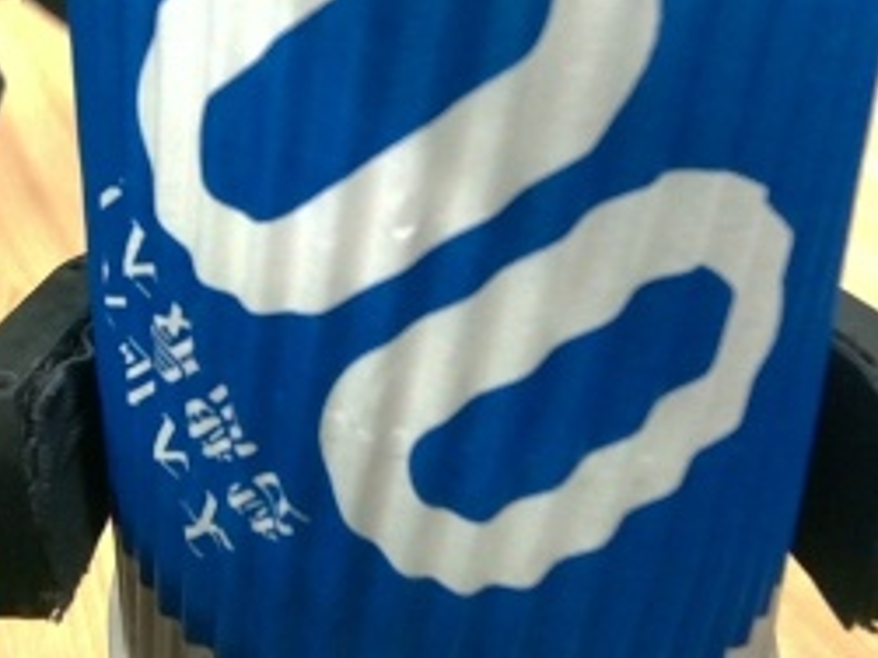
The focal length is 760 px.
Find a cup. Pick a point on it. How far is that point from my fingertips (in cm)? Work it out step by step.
Where the fingertips would meet: at (418, 282), depth: about 11.2 cm
Cup: at (477, 253), depth: about 4.9 cm
Ahead = object depth - fingertip depth = 4.9 - 11.2 = -6.3 cm
Right of the fingertips: about -0.1 cm
Down from the fingertips: about -0.6 cm
Total distance = sqrt(ahead^2 + right^2 + down^2) = sqrt((-6.3)^2 + (-0.1)^2 + (-0.6)^2) = 6.3 cm
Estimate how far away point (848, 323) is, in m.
0.075
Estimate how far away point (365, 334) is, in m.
0.051
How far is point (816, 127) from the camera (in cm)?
5.0
